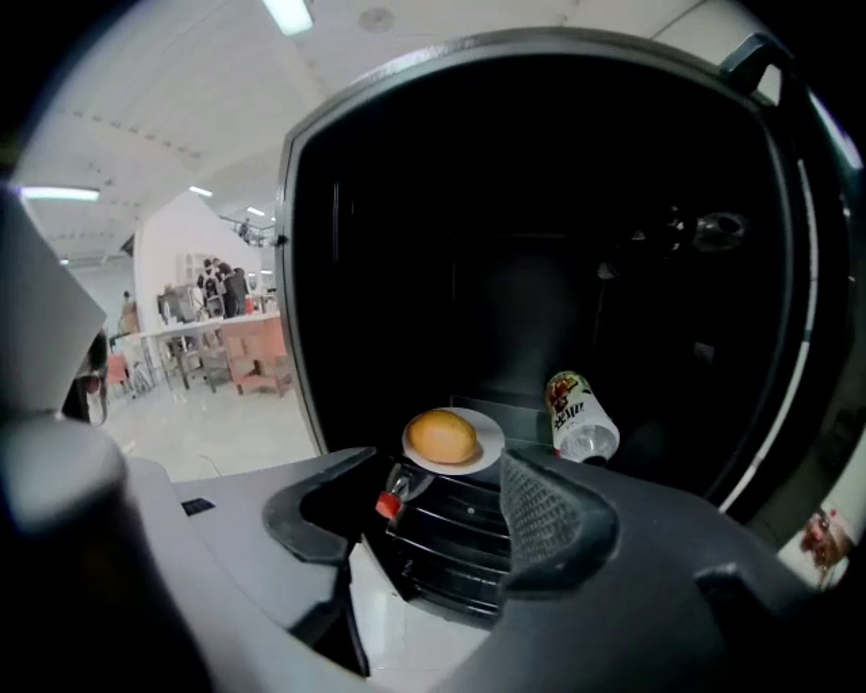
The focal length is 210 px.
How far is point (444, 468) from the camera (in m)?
0.26
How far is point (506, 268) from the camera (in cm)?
39.5
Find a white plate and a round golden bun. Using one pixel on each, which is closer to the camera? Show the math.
White plate: pixel (491, 439), depth: about 32.0 cm
Round golden bun: pixel (443, 436), depth: about 25.4 cm
Depths: 25.4 < 32.0
Closer: round golden bun
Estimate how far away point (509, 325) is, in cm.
42.4
